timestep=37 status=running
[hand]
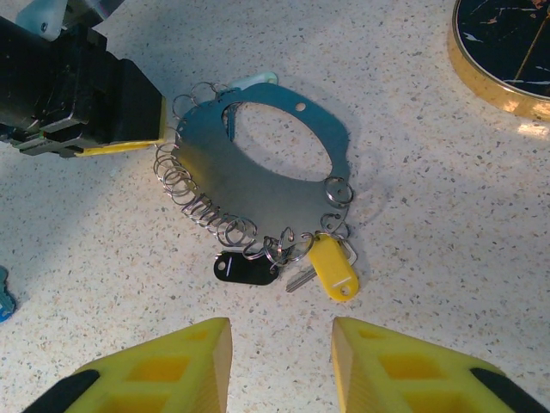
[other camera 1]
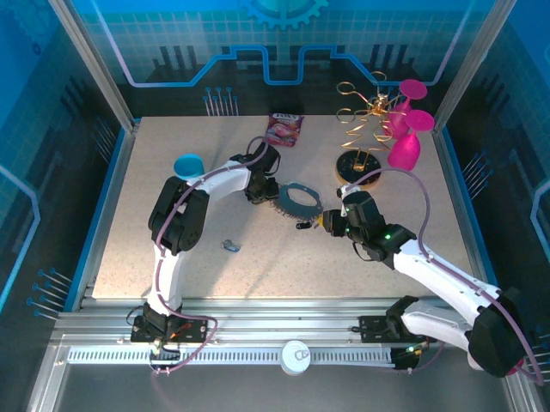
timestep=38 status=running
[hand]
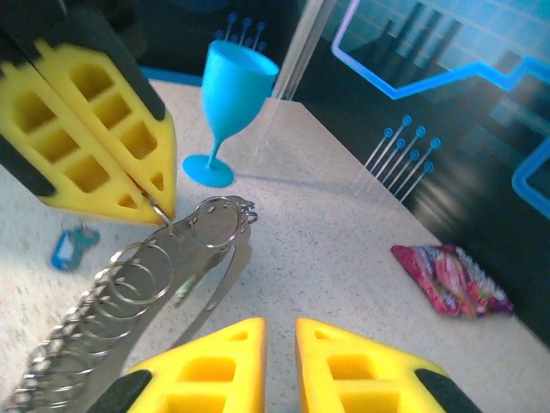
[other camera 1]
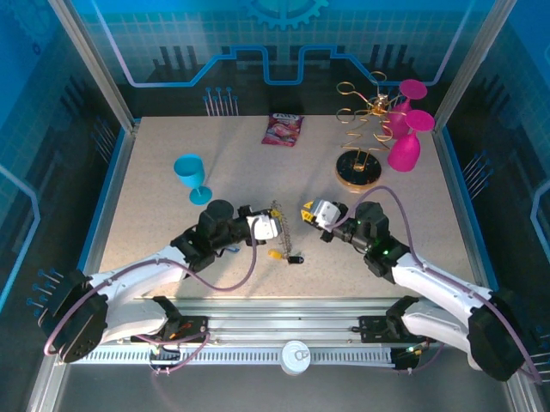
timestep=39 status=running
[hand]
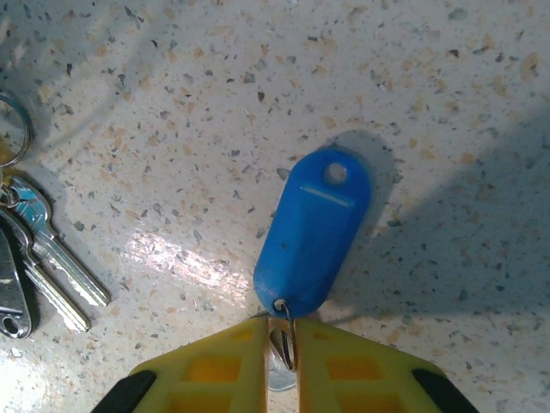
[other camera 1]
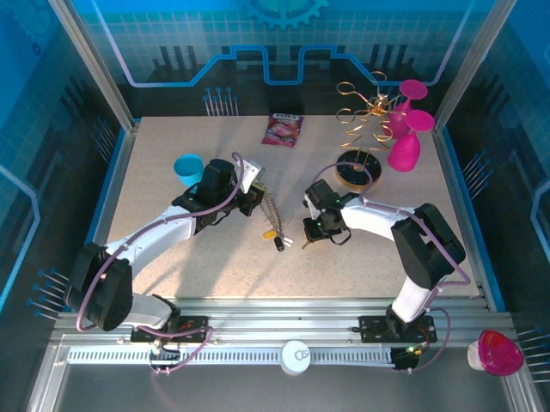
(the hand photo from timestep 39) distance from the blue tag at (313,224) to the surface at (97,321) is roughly 8cm
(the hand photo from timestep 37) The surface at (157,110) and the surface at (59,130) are 7cm apart.
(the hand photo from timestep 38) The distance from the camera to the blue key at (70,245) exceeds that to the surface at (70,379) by 18cm.
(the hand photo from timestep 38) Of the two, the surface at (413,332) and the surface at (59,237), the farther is the surface at (413,332).
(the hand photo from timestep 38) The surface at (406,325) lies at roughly 40cm from the camera.
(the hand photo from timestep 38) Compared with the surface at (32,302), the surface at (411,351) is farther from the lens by 11cm.
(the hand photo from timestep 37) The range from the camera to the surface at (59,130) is 20cm.
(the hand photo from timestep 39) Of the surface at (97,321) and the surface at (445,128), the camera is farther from the surface at (97,321).
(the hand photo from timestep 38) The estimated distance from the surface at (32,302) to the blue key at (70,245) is 6cm.
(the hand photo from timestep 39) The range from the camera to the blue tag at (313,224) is 9cm.
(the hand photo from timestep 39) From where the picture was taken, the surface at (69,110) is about 10cm away.
